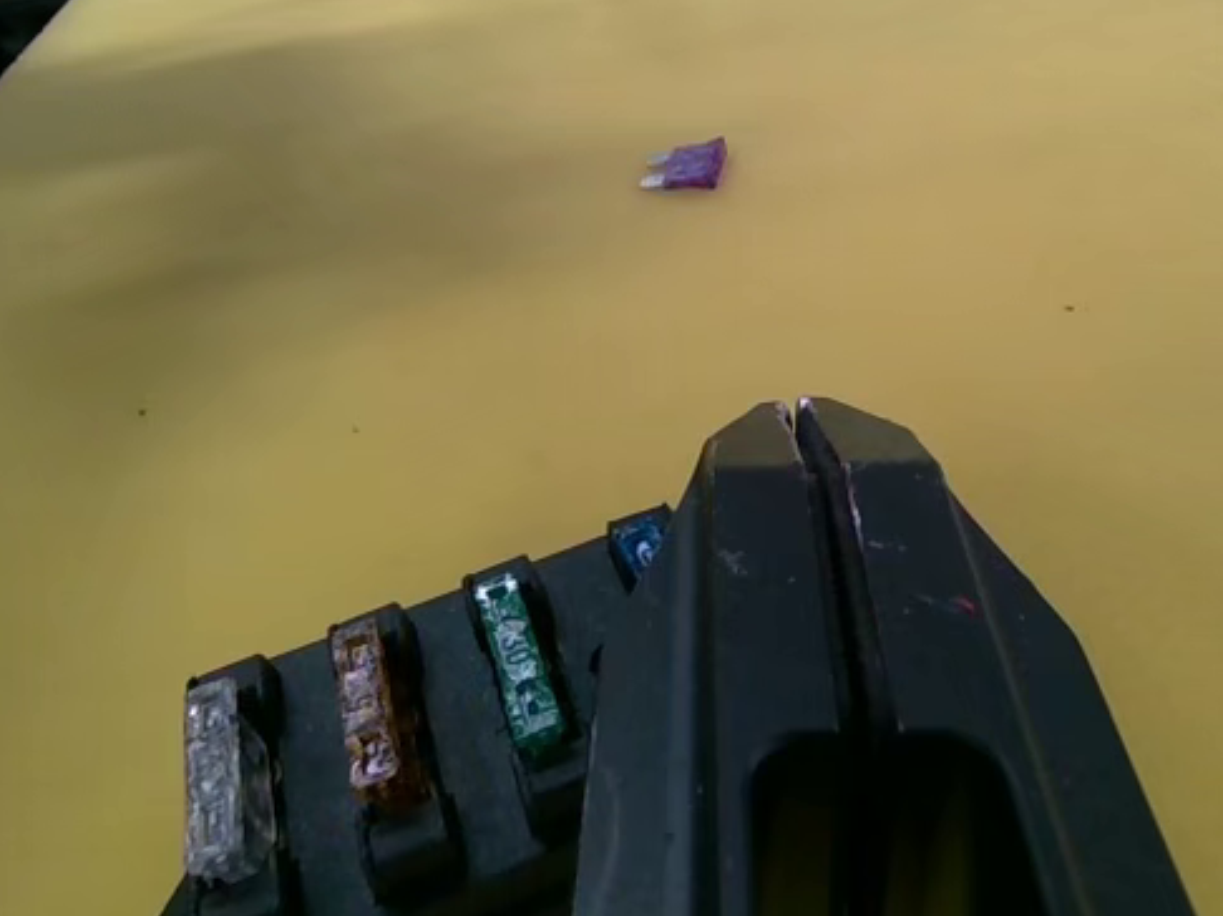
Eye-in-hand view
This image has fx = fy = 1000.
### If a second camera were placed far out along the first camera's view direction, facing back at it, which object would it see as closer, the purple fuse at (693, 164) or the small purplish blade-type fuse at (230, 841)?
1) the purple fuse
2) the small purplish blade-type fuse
1

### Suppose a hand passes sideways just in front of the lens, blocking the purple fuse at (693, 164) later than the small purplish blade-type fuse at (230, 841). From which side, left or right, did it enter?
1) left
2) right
1

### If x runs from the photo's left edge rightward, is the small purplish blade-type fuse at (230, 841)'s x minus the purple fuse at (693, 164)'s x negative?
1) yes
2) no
1

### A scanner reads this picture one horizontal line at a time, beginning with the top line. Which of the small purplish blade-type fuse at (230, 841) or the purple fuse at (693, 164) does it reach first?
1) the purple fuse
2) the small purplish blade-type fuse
1

